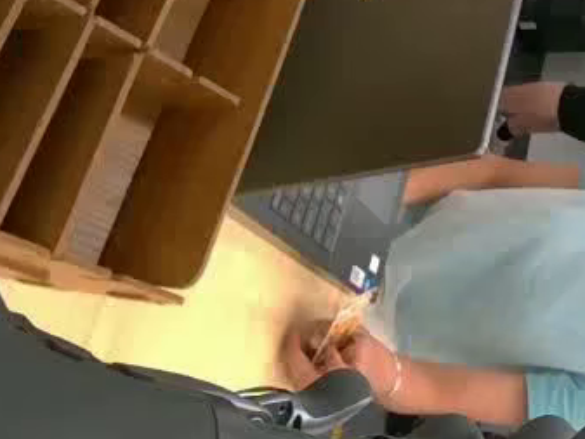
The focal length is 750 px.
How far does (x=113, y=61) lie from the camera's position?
36.8cm

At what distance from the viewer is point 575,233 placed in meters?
0.936

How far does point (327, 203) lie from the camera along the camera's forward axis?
26.30 inches

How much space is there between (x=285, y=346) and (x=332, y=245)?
98 mm

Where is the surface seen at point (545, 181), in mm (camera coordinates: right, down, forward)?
(352, -54, 999)

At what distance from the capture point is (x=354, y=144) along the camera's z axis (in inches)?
17.06

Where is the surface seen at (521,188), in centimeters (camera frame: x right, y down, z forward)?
(32.0, -4.4, 101.0)

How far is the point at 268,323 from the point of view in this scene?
0.647 m

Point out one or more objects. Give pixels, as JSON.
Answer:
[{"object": "card", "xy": [342, 325]}]

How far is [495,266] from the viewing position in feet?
3.170

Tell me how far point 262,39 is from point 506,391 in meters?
0.656

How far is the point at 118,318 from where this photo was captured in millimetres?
514

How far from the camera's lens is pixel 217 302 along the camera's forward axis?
0.592 meters

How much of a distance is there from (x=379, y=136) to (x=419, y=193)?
25.67 inches

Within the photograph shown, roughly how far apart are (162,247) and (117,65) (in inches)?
3.38
